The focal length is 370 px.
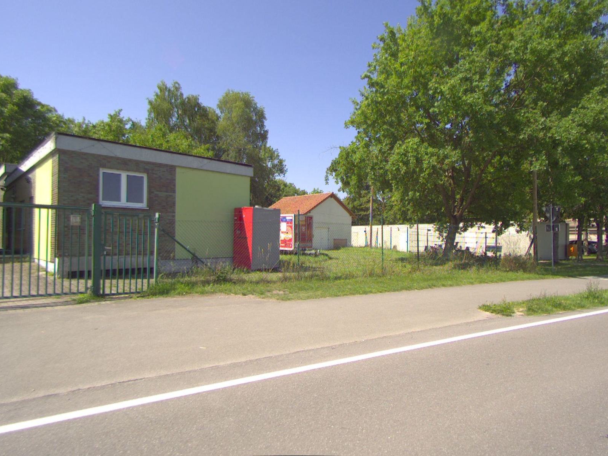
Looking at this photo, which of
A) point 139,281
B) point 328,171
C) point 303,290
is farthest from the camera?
point 328,171

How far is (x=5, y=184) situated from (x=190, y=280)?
1556 centimetres

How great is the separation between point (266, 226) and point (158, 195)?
3877mm

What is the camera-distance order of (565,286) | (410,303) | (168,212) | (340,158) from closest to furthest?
(410,303)
(565,286)
(168,212)
(340,158)

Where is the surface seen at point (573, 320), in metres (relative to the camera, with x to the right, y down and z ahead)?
(4.68, 1.56, 6.57)

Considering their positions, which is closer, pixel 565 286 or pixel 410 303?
pixel 410 303

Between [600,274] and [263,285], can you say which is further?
[600,274]

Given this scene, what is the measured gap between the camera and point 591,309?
7.55 metres

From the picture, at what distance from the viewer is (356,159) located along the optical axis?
17050 mm

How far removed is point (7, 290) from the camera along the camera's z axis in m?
8.46

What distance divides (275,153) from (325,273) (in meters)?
60.7

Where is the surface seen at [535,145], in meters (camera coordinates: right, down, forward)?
(8.48, -2.91, 13.88)

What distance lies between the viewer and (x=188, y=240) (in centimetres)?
1316

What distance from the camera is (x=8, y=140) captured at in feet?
121

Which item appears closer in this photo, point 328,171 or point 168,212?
point 168,212

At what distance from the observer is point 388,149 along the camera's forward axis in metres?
17.1

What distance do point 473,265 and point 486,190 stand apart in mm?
9490

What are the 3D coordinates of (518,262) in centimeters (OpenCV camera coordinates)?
(908, 140, 1599)

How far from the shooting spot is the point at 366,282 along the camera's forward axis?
10.2 metres

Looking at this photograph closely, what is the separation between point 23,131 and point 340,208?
31618mm

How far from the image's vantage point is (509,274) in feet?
42.7

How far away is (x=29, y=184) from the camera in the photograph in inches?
517

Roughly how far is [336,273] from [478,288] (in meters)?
3.86
